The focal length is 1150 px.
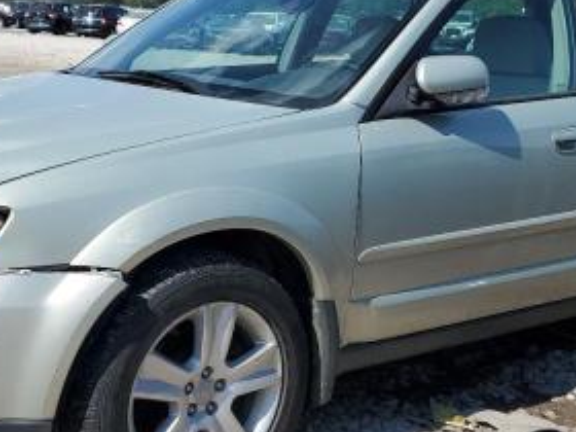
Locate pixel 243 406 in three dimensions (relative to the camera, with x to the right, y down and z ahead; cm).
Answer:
(-14, 58, 351)

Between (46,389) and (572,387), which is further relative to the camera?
(572,387)

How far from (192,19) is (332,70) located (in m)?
0.96

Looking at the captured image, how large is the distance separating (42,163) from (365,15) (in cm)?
144

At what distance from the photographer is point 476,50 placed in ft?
13.6

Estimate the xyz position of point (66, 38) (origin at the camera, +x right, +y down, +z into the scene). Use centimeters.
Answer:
(-883, -710, 4574)

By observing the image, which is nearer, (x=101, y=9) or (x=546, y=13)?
(x=546, y=13)

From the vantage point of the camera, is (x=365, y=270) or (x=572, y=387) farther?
(x=572, y=387)

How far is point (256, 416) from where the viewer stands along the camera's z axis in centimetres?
350

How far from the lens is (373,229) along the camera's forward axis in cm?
366

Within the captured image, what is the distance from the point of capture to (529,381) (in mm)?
4817

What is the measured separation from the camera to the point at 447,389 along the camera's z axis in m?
4.60

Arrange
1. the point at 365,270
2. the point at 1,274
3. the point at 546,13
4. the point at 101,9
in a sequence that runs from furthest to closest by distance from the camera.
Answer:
the point at 101,9 > the point at 546,13 > the point at 365,270 > the point at 1,274

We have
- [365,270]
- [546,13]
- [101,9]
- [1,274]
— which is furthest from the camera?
[101,9]

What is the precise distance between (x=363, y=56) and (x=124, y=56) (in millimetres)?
1113

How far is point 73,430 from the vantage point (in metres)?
3.12

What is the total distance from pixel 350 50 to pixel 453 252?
2.51ft

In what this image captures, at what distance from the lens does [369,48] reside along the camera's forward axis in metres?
3.88

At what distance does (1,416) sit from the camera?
297 cm

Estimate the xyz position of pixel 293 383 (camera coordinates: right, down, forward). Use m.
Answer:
(0.02, 0.51, 3.52)

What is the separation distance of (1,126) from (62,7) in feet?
156

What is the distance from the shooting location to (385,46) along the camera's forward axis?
12.7 ft

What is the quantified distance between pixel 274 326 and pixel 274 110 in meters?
0.69
